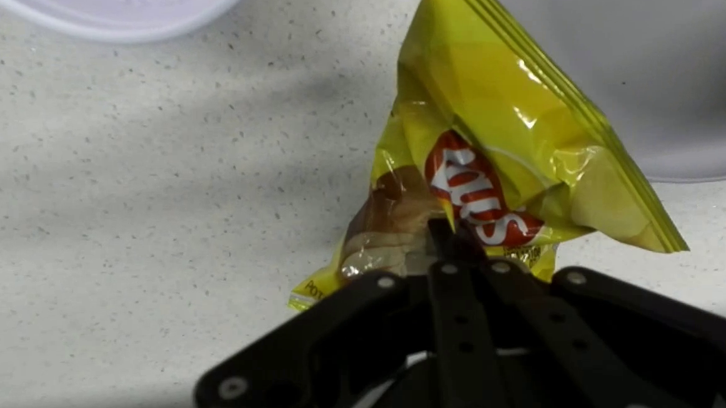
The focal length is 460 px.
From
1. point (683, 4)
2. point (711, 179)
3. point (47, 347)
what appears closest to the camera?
point (683, 4)

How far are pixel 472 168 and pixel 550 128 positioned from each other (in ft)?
0.084

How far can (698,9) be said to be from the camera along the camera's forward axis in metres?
0.213

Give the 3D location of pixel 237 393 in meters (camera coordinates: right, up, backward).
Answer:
(-0.023, -0.035, -0.083)

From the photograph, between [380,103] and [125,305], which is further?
[125,305]

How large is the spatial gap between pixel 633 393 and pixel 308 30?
0.200 metres

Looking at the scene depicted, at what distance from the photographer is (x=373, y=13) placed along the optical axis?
217 mm

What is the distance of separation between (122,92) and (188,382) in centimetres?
24.6

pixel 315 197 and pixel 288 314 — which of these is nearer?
pixel 315 197

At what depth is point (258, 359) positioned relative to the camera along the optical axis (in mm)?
92

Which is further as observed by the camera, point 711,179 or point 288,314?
point 288,314

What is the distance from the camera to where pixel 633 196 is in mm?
133

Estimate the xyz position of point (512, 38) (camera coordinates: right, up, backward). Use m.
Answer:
(0.042, 0.046, -0.127)

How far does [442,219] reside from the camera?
158 mm

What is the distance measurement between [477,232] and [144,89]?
0.187 meters

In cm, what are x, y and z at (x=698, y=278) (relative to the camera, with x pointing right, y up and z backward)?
(23.1, -5.1, -31.2)

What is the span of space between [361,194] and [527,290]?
169 mm

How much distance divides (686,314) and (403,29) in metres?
0.170

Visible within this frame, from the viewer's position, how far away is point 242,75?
233 mm

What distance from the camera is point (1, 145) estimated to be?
0.254 meters

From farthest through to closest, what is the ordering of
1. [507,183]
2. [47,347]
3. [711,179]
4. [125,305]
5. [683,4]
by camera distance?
[47,347], [125,305], [711,179], [683,4], [507,183]

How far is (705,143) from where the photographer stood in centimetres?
25.0

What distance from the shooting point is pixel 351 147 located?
0.840 ft
